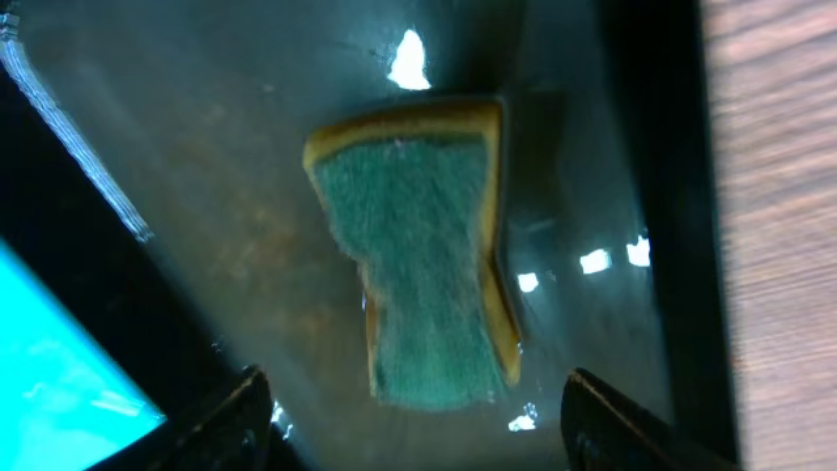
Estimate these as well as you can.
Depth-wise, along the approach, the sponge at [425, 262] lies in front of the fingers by 3.3 centimetres.
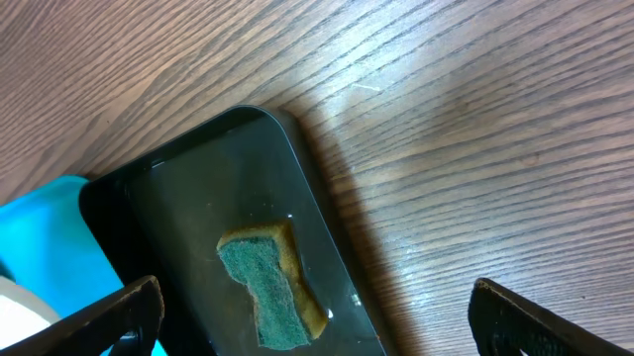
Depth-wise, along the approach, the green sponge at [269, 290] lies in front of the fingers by 10.2 centimetres.
